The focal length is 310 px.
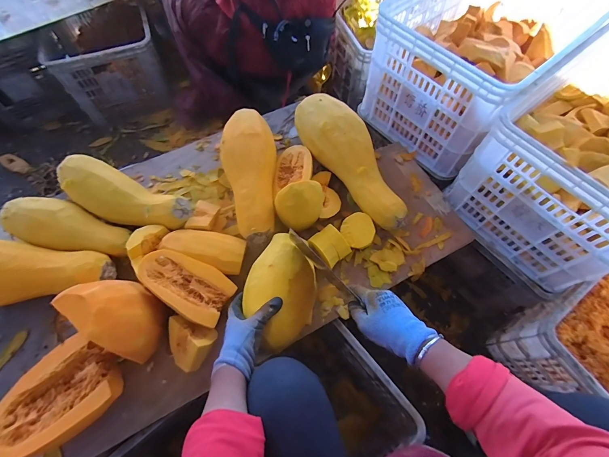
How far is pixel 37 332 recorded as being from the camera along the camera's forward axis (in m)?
0.640

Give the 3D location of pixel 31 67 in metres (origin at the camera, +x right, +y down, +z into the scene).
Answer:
(-0.956, -0.563, 1.072)

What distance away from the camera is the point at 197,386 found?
592 millimetres

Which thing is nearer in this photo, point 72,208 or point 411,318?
point 411,318

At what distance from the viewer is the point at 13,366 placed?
60.5 centimetres

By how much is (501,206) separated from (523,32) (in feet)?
1.771

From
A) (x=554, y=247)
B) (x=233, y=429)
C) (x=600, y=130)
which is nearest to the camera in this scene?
(x=233, y=429)

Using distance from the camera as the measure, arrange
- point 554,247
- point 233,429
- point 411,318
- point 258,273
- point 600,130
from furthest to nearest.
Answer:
point 600,130 → point 554,247 → point 258,273 → point 411,318 → point 233,429

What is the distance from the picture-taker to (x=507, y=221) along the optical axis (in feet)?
2.228

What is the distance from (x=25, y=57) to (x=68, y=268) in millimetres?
934

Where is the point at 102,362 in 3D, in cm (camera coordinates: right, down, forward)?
(-36.5, 24.2, 55.4)

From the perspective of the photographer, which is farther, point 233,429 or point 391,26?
point 391,26

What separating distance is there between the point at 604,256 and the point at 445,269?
1.392 feet

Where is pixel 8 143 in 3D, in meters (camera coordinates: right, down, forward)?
(-1.107, -0.317, 1.144)

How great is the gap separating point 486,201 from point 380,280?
0.983 feet

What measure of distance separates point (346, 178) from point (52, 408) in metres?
0.697

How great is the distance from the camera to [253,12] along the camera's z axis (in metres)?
0.847

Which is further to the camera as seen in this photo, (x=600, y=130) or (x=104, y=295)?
(x=600, y=130)

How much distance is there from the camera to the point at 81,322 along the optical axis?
0.463 metres

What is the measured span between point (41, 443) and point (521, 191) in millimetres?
939

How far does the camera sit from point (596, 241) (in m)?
0.559

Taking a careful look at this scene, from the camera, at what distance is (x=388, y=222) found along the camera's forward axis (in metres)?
0.683

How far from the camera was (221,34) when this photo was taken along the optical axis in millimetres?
909
